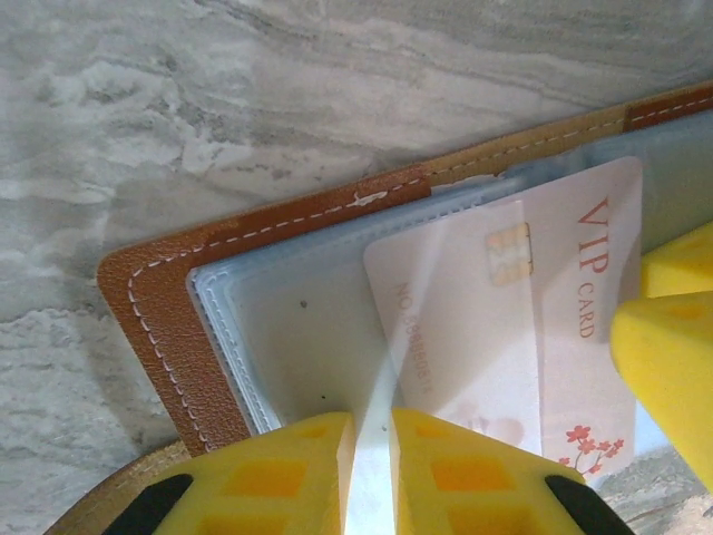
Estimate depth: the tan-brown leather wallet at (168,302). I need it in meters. 0.075
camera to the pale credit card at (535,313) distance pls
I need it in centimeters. 9.0
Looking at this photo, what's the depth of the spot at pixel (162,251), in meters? 0.073
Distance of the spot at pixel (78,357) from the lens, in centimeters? 7.6
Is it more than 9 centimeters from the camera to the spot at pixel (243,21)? no
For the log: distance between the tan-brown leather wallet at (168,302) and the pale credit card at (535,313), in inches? 2.8
